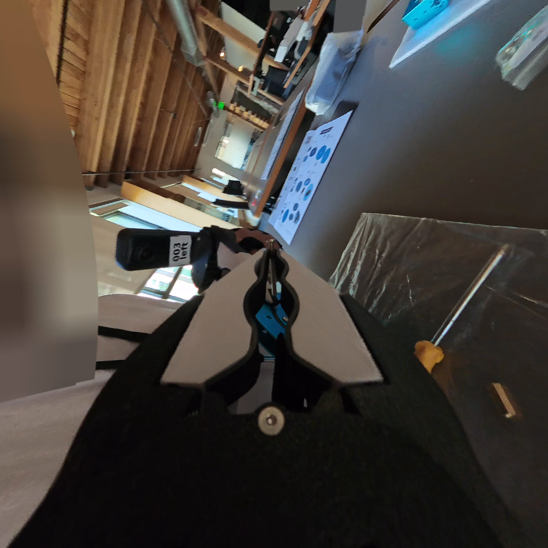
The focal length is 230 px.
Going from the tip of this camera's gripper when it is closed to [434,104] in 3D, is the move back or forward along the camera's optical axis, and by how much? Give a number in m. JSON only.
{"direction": "forward", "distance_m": 0.090}

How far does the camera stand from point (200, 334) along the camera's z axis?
0.08m

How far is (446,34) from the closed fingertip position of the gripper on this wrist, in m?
0.34

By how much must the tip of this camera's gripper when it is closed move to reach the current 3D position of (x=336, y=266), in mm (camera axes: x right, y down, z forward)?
(86, 5, 165)

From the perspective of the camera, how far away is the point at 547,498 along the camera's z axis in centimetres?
9.9

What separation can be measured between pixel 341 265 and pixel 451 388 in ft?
0.59

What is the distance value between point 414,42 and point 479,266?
0.35 meters

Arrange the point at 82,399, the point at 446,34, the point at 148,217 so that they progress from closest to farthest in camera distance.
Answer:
the point at 82,399 < the point at 446,34 < the point at 148,217

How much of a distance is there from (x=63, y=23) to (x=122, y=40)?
1177 millimetres

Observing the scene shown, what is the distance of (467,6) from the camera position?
0.783 ft

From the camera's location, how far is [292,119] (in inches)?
42.27

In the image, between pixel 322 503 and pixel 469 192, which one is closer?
pixel 322 503

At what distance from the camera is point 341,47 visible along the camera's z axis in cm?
51.3

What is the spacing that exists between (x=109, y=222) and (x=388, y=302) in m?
4.25

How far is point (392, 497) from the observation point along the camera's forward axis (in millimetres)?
41

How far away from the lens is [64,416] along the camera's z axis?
0.20 metres

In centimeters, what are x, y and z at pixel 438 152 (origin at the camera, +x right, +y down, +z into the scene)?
(15.5, -11.5, 21.7)

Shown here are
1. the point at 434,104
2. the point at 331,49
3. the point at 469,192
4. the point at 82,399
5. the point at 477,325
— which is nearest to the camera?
the point at 477,325

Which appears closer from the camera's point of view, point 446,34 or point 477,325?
point 477,325

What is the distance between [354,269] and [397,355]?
21.8 centimetres

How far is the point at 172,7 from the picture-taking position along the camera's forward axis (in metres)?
4.10

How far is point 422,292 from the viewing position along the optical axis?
18.4 centimetres

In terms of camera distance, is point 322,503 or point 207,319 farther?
point 207,319

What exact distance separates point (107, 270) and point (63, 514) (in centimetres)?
319.2

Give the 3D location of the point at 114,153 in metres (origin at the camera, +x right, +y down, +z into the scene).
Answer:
(-3.119, -2.349, 4.490)

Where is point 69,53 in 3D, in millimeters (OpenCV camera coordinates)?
(-2681, -2891, 3018)

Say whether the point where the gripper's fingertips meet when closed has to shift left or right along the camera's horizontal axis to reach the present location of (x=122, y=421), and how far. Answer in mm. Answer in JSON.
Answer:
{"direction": "left", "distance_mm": 35}
